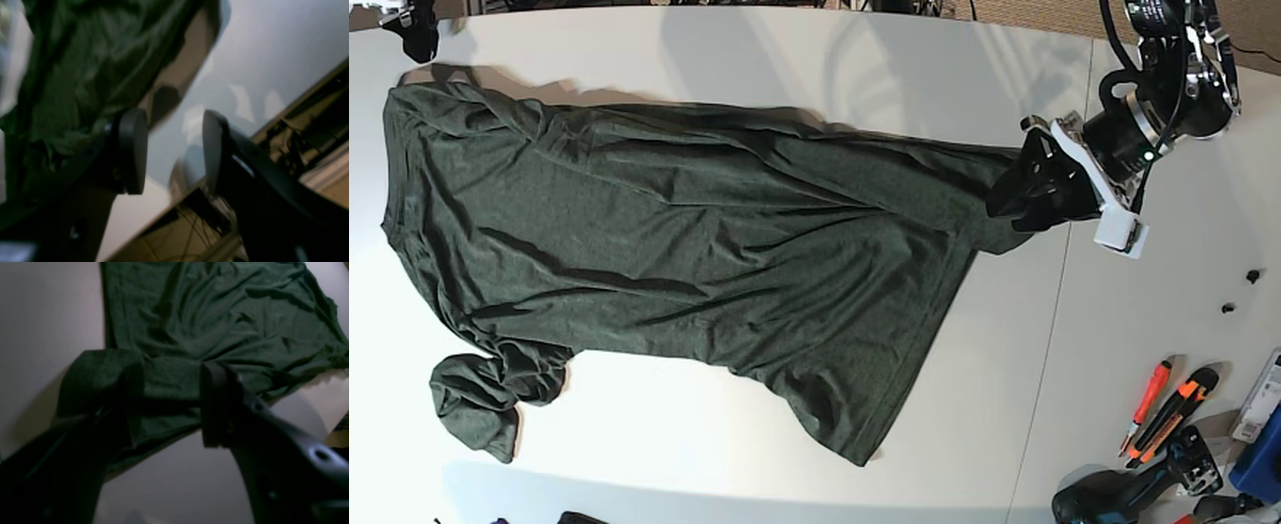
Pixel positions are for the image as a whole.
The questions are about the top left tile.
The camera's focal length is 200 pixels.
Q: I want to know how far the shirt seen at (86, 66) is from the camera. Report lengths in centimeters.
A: 22.0 cm
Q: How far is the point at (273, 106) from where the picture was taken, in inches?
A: 4.4 in
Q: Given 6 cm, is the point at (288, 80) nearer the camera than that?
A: no
